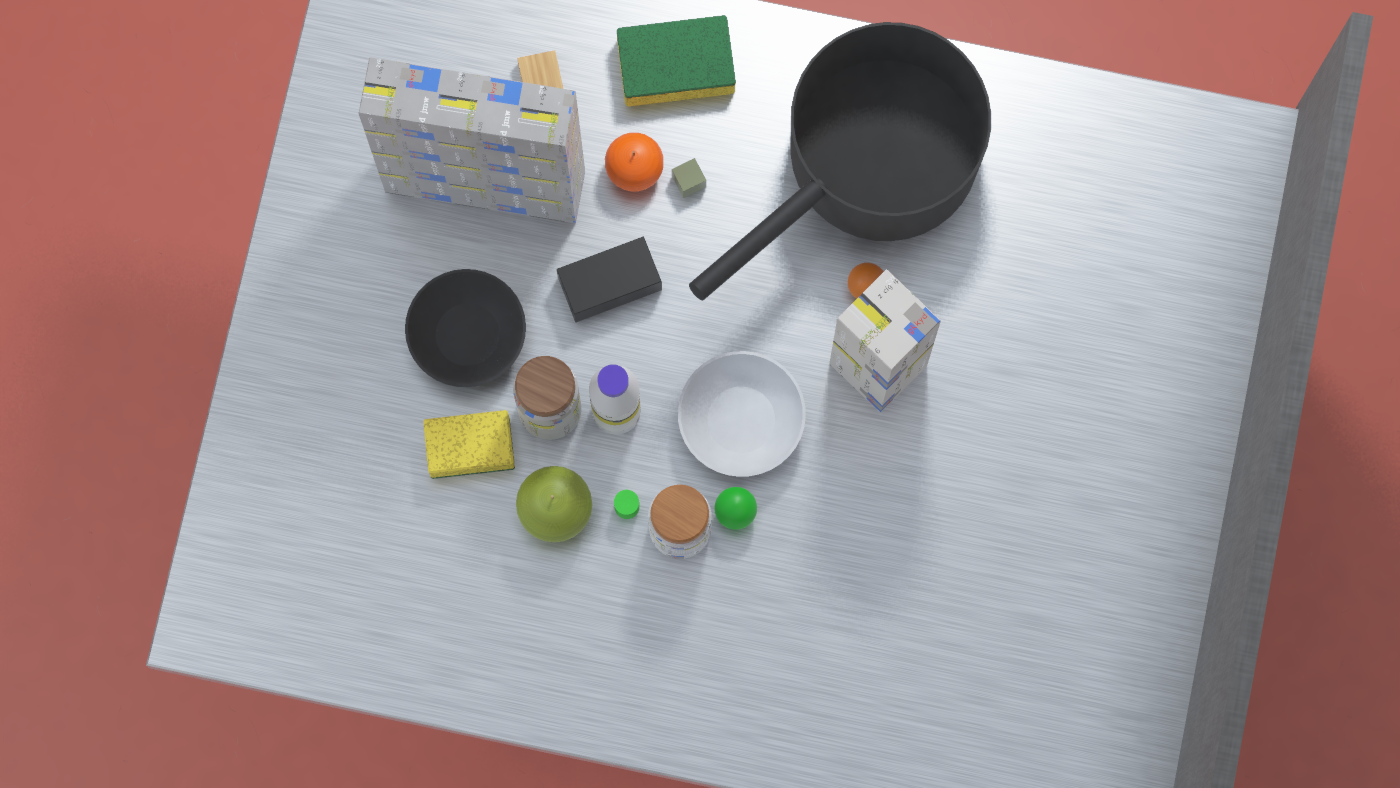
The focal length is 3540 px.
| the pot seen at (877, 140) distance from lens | 3.62 m. |
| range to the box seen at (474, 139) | 3.35 m. |
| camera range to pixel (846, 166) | 3.61 m. |
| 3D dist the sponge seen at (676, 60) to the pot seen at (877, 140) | 0.22 m. |
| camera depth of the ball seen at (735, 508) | 3.50 m. |
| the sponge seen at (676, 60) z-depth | 3.60 m. |
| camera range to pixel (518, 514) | 3.50 m. |
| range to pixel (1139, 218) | 3.61 m. |
